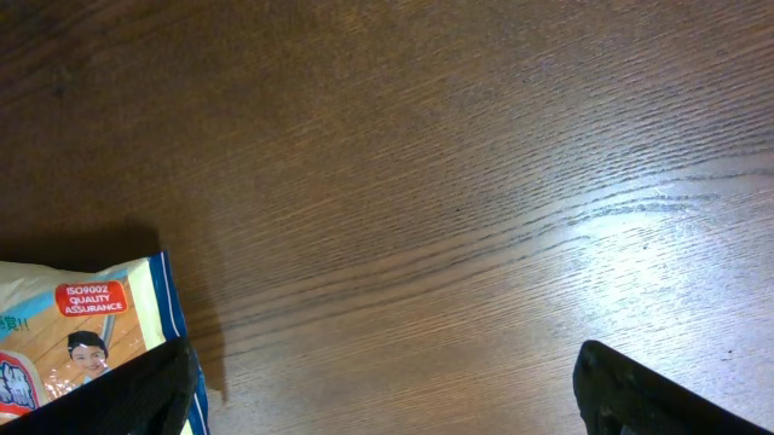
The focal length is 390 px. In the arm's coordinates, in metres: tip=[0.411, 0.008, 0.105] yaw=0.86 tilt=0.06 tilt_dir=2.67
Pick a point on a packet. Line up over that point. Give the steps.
Packet: at (85, 320)
Spot straight below the gripper: (387, 204)
Offset right in the image ≈ -0.152 m
Offset up in the image ≈ -0.054 m
Image right, in the arm's axes = (cos(yaw), sin(yaw)) = (cos(0.86), sin(0.86)) = (0.652, 0.758)
Image up, in the arm's axes = (-sin(yaw), cos(yaw)) = (-0.758, 0.652)
Move = offset right × image right + offset up × image up = -0.152 × (0.652, 0.758) + (-0.054) × (-0.758, 0.652) = (-0.058, -0.150) m
Target = tip + move = (0.411, 0.008) + (-0.058, -0.150) = (0.353, -0.142) m
Length of the move = √((-0.058)² + (-0.150)²) = 0.161 m
Lined up before moving (within 0.02 m)? 0.161 ≥ 0.02, so no
